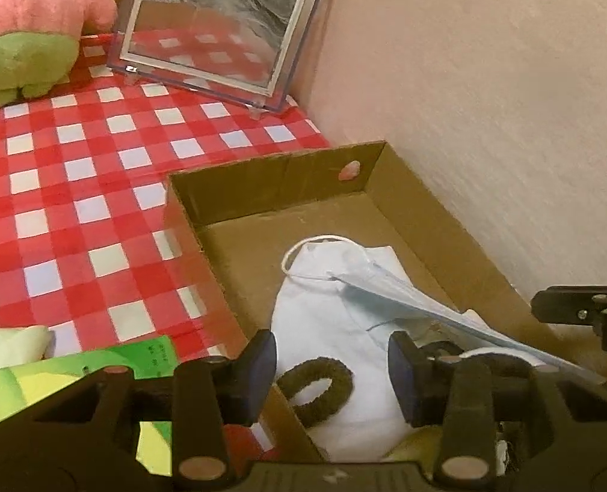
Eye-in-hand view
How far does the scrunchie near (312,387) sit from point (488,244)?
About 0.197 metres
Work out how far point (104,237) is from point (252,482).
About 0.309 metres
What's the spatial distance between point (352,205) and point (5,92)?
About 0.380 metres
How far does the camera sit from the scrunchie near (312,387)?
About 0.262 metres
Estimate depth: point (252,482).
About 0.059 metres
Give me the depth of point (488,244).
About 0.356 metres
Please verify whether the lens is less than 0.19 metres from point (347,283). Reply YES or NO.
NO
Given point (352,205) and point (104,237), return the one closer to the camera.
Point (104,237)
